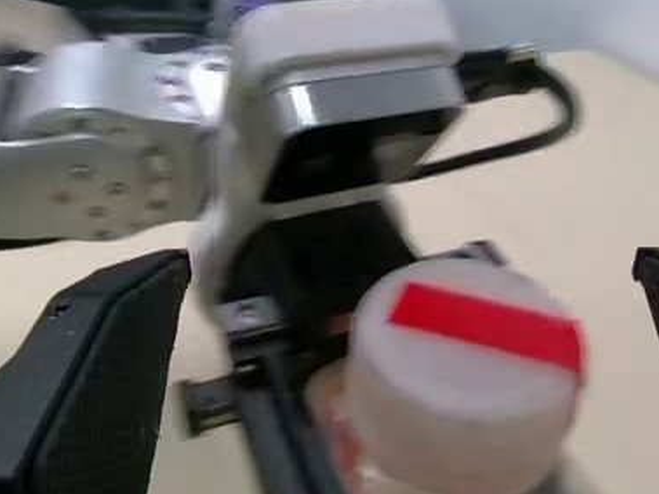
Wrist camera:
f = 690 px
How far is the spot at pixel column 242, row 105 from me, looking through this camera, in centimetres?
14.4
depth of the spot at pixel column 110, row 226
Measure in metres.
0.223
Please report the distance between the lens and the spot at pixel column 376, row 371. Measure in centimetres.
11.0
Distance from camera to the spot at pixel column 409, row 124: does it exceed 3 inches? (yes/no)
yes
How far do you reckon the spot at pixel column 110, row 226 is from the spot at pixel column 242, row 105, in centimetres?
9.9
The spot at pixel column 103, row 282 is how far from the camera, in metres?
0.085
